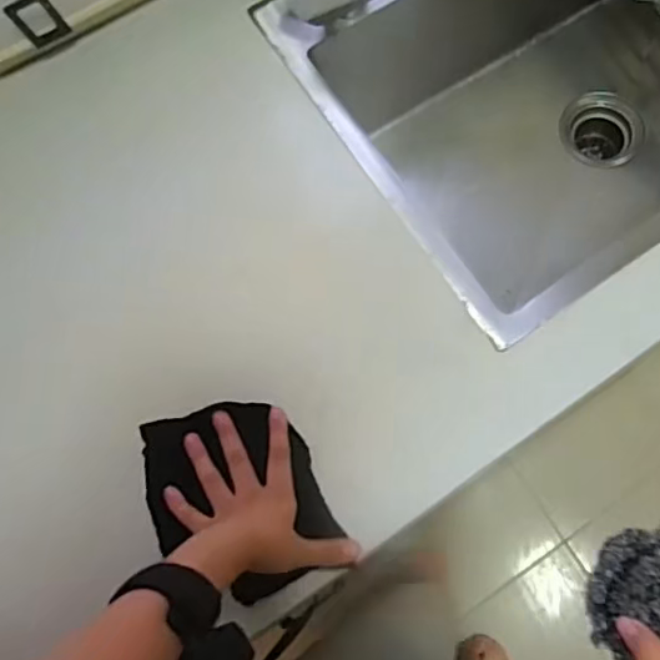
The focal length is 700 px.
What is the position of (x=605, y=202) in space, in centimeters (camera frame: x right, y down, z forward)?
(35.6, -16.4, 83.7)

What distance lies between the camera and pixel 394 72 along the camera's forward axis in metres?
0.930

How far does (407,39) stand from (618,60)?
1.030 feet

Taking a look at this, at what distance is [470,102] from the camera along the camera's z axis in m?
0.837

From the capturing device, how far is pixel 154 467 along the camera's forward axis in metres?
0.601

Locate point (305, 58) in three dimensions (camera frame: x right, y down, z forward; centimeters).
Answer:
(-2.0, -27.6, 70.2)

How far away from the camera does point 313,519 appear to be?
0.563 metres

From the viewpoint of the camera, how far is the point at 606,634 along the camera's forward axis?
416mm

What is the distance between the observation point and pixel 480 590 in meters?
1.222

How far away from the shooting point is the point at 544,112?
0.878 m

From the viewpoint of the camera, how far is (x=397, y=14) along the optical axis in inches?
34.62

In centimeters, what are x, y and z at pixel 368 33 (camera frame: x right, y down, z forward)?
(5.6, -38.9, 89.1)

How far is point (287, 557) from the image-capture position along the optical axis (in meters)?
0.508
